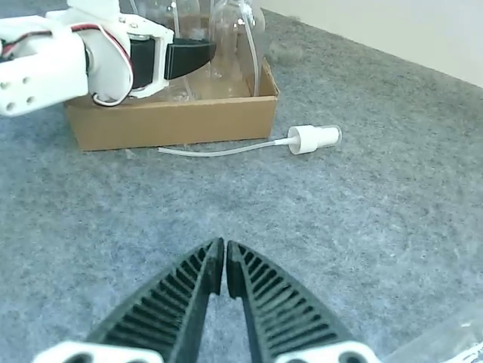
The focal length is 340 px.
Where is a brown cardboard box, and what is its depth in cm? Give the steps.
Pixel: (149, 121)
Opposite edges: (76, 136), (278, 97)
Size in pixels = sqrt((278 - 76)**2 + (136 - 97)**2) = 206 px
Actual size ~ 15.2 cm
Distance = focal length * actual size / size in pixels = 340 * 15.2 / 206 = 25.1 cm
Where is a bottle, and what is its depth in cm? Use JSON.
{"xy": [237, 20], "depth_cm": 23.8}
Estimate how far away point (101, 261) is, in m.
0.206
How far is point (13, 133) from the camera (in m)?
0.270
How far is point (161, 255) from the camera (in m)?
0.212
